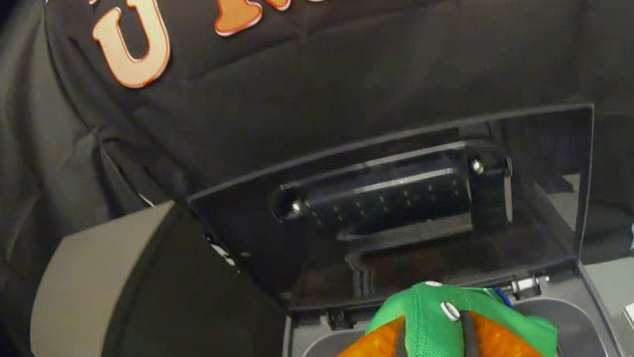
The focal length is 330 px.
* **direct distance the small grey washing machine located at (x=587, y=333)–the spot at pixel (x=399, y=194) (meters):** 0.27
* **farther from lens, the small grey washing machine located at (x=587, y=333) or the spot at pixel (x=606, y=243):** spot at pixel (x=606, y=243)
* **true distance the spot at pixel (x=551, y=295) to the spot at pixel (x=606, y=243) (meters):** 0.94
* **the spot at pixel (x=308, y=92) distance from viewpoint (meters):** 0.76
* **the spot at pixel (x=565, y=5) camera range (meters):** 0.47
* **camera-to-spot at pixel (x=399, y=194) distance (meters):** 0.29
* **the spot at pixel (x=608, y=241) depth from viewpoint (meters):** 0.80
